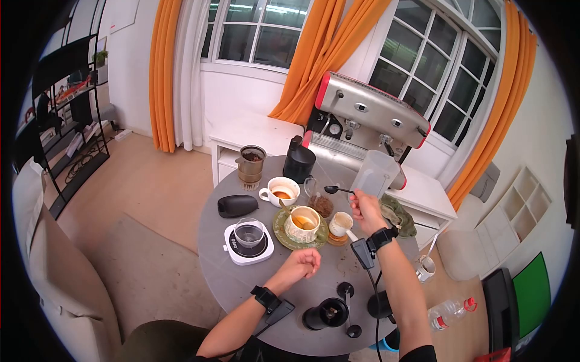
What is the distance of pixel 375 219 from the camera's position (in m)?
0.365

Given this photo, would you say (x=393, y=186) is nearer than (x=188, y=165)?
Yes

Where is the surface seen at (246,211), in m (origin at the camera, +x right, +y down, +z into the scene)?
(-0.148, 0.087, 0.535)

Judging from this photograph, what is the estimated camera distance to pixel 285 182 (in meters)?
0.627

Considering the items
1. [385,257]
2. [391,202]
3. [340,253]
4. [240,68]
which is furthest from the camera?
[240,68]

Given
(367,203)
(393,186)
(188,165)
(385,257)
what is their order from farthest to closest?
1. (188,165)
2. (393,186)
3. (367,203)
4. (385,257)

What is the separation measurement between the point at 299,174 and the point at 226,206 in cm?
30.6

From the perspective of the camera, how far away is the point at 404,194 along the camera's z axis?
1063 mm

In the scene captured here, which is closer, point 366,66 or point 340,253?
point 340,253

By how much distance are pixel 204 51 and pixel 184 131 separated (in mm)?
778

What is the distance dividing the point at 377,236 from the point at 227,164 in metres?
1.052

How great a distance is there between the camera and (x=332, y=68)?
1.063 metres

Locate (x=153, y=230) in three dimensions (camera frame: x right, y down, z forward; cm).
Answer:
(-99.2, 33.9, 97.5)

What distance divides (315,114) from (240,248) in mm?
786

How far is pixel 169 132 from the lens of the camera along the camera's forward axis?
1.356 m

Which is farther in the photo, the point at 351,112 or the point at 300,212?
the point at 351,112

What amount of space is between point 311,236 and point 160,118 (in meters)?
1.621

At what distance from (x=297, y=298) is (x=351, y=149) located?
842mm

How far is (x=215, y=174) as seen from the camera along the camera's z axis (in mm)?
1181

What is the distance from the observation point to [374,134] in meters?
1.021

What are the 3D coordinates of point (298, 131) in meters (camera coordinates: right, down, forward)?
(0.012, -0.348, 1.258)

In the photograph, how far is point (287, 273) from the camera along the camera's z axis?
344mm

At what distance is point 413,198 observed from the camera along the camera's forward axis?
108.9 cm
